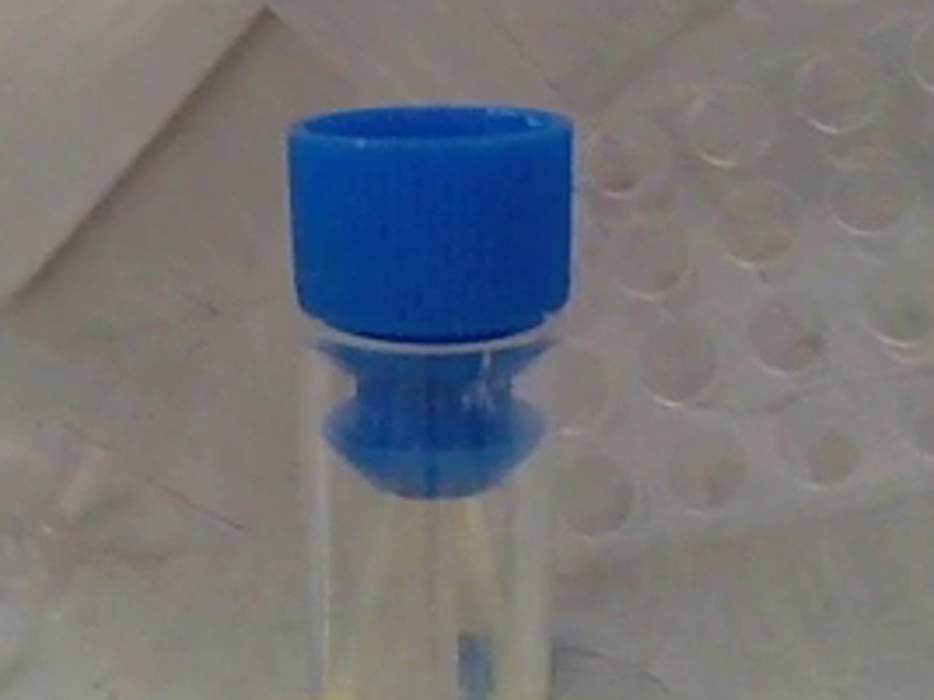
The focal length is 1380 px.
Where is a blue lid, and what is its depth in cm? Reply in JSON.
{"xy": [428, 208], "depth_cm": 7.0}
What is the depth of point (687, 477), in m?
0.257
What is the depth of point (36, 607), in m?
0.307
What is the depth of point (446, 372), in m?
0.074
